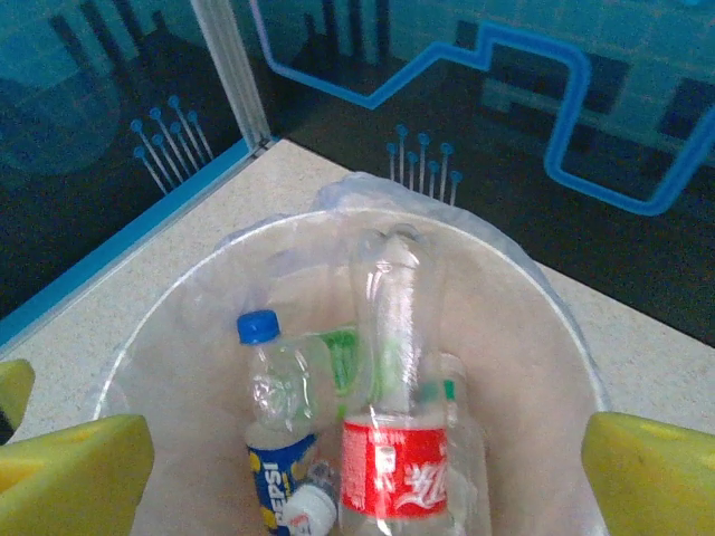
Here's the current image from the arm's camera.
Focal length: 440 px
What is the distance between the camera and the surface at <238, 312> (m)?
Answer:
0.32 m
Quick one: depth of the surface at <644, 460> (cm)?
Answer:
7 cm
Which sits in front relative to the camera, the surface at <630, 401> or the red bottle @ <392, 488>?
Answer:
the red bottle @ <392, 488>
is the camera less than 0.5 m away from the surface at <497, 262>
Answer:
yes
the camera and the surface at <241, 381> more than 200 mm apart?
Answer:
yes
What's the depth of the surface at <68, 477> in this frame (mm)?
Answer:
68 mm
